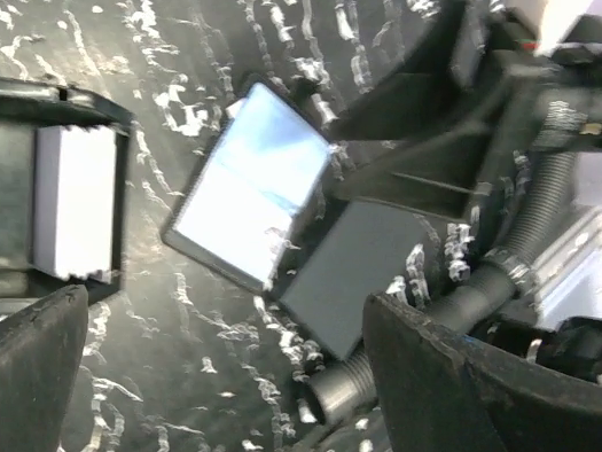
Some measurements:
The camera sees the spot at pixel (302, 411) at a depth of 475 millimeters.
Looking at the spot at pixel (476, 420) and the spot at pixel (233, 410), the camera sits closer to the spot at pixel (476, 420).
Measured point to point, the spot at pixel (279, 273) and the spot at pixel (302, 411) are 142 millimeters apart.
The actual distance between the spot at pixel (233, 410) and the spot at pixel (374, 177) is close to 244 millimeters.
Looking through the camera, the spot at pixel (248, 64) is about 398 millimeters away.
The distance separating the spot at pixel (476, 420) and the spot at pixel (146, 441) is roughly 353 millimeters.
